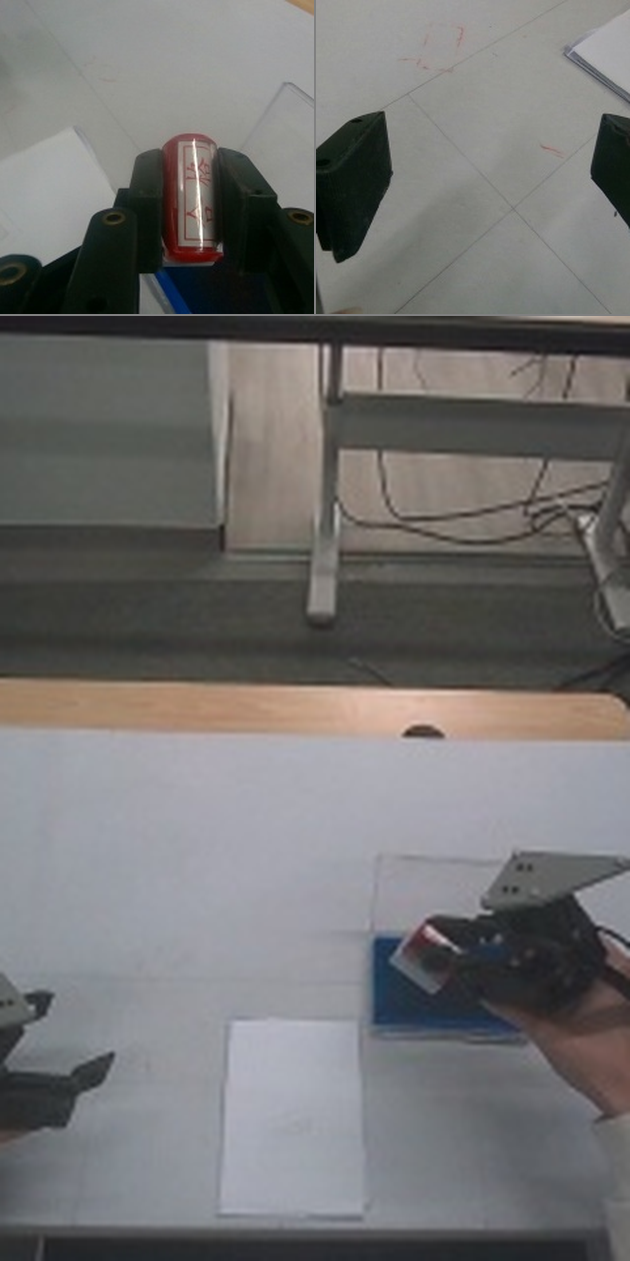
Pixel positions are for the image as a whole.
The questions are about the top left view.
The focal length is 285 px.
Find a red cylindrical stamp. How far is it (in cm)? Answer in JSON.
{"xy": [193, 196], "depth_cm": 9.2}
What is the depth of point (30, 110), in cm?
28.2
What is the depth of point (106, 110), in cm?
28.1
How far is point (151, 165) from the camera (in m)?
0.09
